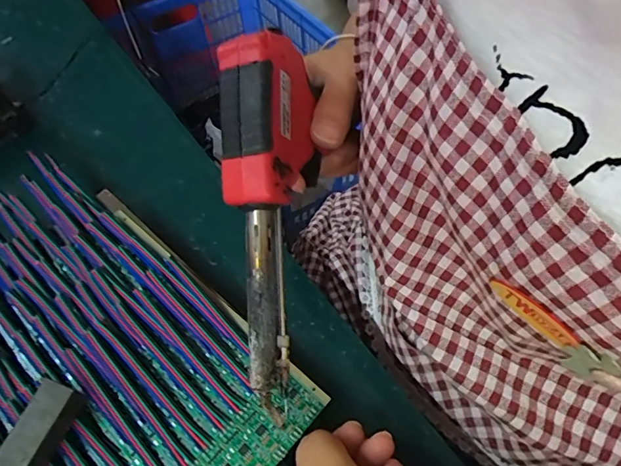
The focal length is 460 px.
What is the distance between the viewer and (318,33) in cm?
104.4

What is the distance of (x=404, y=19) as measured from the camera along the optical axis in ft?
0.67

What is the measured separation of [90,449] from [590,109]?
0.27m

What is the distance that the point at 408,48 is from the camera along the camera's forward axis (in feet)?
0.66

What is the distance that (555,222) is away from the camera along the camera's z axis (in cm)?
16.0

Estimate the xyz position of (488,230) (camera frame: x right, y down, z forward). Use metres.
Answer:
(0.077, -0.001, 0.197)

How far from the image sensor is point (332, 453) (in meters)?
0.20

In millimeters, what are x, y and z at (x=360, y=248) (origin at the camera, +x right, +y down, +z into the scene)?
(43, 13, 387)

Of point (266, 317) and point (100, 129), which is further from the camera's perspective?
point (100, 129)

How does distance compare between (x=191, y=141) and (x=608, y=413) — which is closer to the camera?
(x=608, y=413)

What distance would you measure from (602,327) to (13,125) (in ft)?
1.51

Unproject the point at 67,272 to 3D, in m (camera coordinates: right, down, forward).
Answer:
(-0.158, 0.026, 0.296)

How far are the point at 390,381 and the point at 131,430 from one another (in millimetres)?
146

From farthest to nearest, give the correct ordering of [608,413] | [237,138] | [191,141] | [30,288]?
[191,141] > [30,288] > [608,413] > [237,138]

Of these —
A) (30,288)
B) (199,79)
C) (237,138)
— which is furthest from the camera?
(199,79)

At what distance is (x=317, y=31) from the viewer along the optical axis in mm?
1043

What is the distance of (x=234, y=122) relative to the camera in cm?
21.3

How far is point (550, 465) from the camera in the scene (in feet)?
0.86

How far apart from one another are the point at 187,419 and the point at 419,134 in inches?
7.39

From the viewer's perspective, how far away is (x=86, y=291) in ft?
0.90

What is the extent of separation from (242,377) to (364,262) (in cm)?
16.5

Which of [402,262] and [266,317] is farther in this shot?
[402,262]

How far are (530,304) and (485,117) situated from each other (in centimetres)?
8.0
